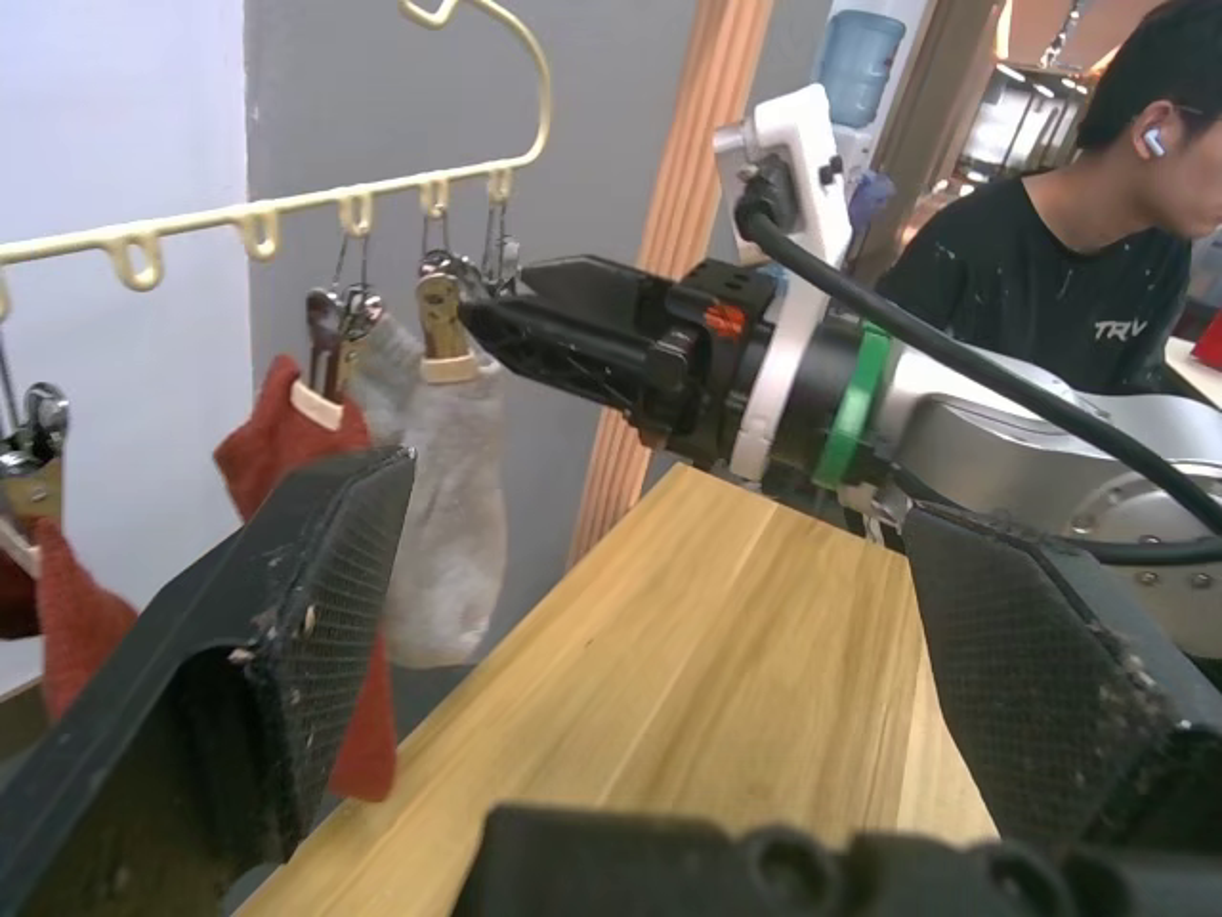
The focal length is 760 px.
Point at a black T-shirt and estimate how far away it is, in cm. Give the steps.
Pixel: (986, 272)
Opposite edges: (916, 236), (1171, 329)
Size in the image = √((1171 - 916)² + (329 - 236)²) = 271 px
Physical size ≈ 33.4 cm
Depth = focal length × physical size / size in the image = 760 × 33.4 / 271 = 93.7 cm
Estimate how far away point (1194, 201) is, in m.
0.800
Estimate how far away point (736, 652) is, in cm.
51.4
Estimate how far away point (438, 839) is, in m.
0.353
